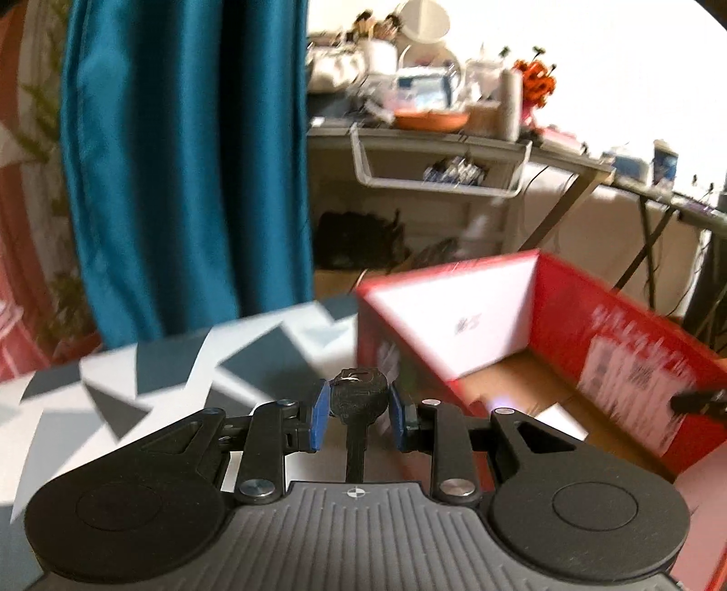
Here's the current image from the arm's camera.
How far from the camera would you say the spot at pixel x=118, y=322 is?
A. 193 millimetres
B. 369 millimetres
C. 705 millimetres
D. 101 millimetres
B

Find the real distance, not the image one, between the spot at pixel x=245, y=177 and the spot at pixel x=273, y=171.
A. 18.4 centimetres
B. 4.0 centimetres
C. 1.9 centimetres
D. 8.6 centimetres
B

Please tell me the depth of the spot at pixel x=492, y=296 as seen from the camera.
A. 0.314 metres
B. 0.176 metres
A

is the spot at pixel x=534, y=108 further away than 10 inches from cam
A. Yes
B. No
A

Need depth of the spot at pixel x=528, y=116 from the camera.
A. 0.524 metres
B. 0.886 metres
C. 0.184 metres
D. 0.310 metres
B

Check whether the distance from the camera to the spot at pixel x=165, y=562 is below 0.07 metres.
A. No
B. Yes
B

